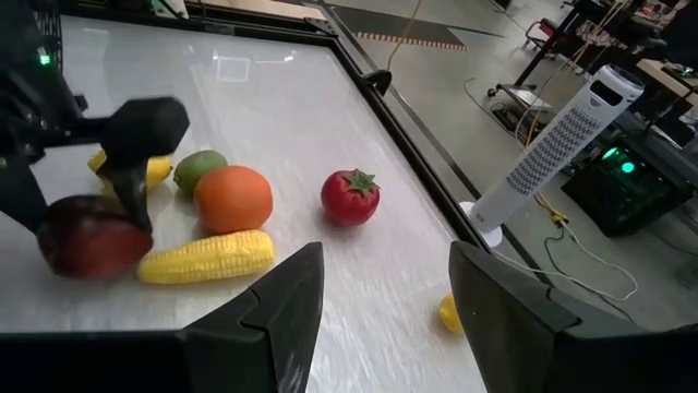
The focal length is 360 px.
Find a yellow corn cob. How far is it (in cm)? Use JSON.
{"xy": [207, 258], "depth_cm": 31.7}
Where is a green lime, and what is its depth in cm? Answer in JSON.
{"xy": [199, 170], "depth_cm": 37.3}
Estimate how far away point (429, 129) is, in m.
2.478
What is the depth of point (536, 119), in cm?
292.9
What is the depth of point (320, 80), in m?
0.673
